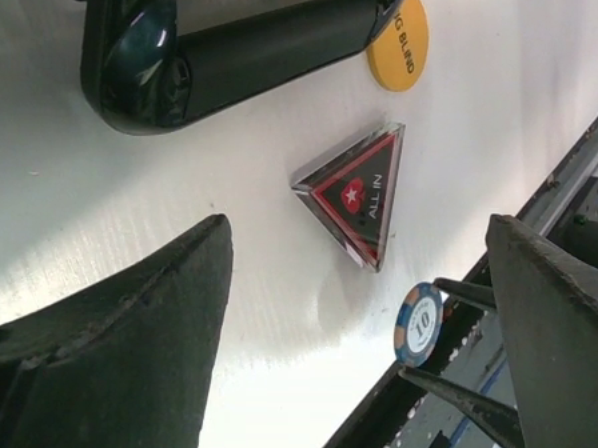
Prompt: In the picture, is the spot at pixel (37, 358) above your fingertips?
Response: no

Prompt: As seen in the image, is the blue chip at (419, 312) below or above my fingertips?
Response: below

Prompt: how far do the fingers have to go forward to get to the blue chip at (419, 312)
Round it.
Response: 3 cm

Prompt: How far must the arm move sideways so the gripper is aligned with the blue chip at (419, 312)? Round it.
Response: 3 cm right

